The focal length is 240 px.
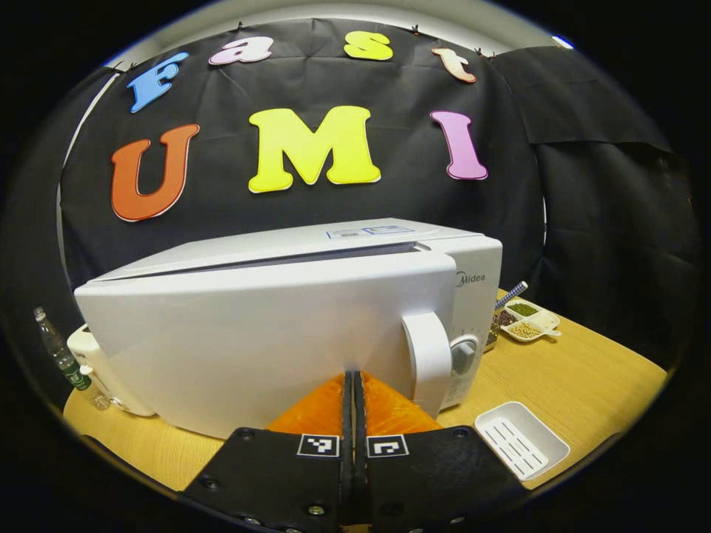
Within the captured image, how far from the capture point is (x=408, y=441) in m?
0.060

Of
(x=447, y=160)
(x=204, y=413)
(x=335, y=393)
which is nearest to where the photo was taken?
(x=335, y=393)

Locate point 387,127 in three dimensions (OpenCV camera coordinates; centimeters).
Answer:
(9.2, -45.4, 56.8)

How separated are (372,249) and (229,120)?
0.623 m

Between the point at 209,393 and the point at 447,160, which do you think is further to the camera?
the point at 447,160

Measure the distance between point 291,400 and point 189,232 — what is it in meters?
0.539

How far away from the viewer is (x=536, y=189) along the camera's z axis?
0.653 meters

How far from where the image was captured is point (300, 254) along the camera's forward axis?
0.156m

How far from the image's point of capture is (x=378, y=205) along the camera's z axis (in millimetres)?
600

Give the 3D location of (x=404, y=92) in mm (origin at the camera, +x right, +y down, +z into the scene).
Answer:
(153, -635, 548)

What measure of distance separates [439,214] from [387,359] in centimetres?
59.3

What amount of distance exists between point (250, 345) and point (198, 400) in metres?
0.094

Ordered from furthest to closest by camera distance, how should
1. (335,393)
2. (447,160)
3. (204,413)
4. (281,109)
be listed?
1. (447,160)
2. (281,109)
3. (204,413)
4. (335,393)

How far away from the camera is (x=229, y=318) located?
11.7 cm

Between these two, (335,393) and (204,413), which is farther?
(204,413)

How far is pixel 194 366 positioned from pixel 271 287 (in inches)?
3.66

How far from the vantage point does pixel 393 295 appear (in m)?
0.128

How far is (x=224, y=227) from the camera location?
1.663 ft

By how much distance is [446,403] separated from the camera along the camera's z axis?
20.9cm

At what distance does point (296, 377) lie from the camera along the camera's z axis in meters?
0.132

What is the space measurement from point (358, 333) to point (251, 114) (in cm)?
66.9

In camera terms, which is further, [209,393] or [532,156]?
[532,156]

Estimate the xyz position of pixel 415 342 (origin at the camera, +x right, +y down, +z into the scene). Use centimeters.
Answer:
(3.3, 4.7, 11.9)
